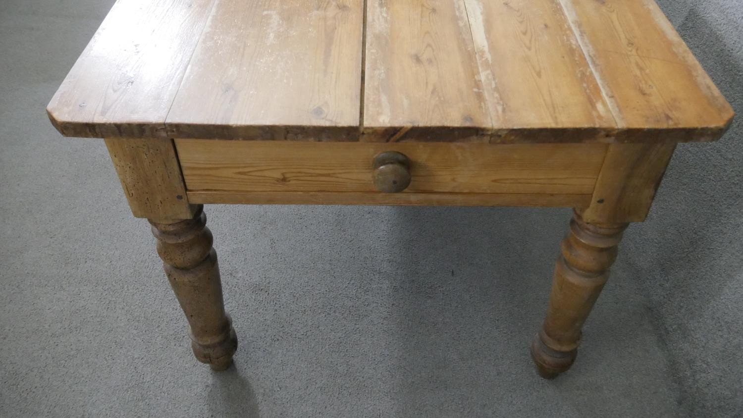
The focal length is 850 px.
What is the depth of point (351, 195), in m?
1.132
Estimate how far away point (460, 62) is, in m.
1.109
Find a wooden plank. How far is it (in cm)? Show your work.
Location: (359, 157)
Edges: (181, 163), (600, 166)
Size in pixels = √((600 − 181)² + (166 − 163)²) = 419 px
Actual size ≈ 54.1 cm
Distance from the camera = focal length × actual size / size in pixels = 850 × 54.1 / 419 = 109.7 cm
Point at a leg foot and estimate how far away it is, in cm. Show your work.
Location: (574, 291)
Edges: (545, 376), (598, 225)
Size in pixels = √((598 − 545)² + (376 − 225)²) = 160 px
Actual size ≈ 23.6 cm
Distance from the camera = focal length × actual size / size in pixels = 850 × 23.6 / 160 = 125.4 cm
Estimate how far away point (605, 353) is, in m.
1.471
